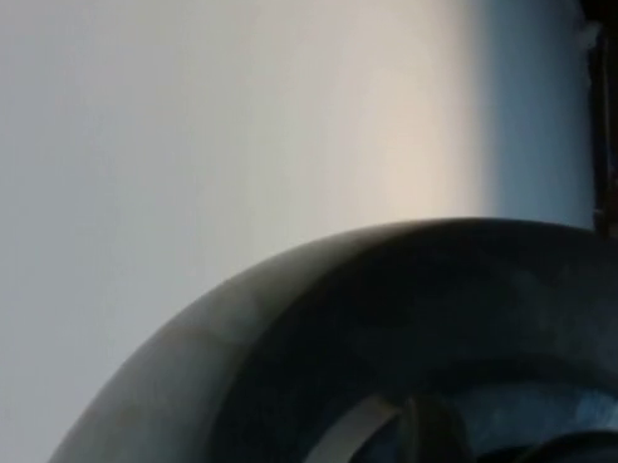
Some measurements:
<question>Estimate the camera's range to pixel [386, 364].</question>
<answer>It's roughly 12.2 centimetres from the lens.</answer>
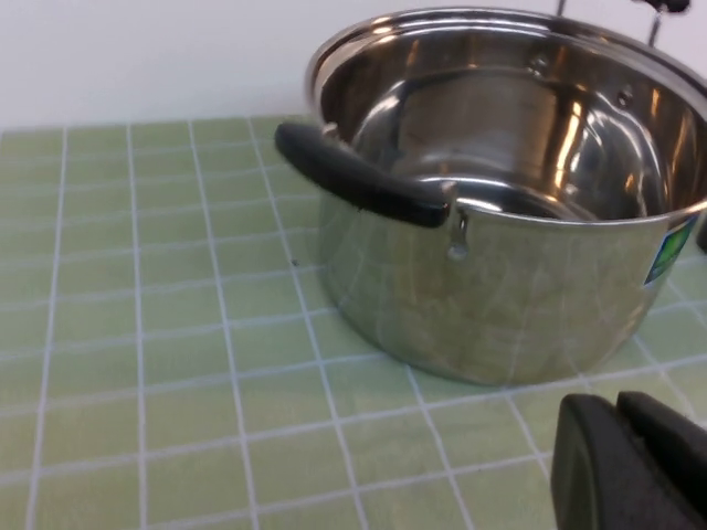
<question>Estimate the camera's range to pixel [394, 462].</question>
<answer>It's roughly 35.9 centimetres from the lens.</answer>
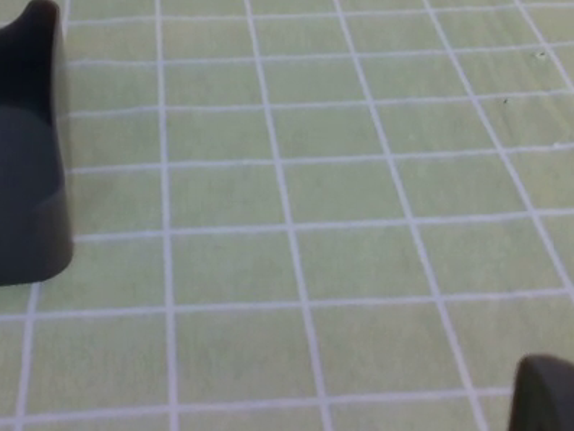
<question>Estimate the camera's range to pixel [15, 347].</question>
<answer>It's roughly 29.6 centimetres from the lens.</answer>
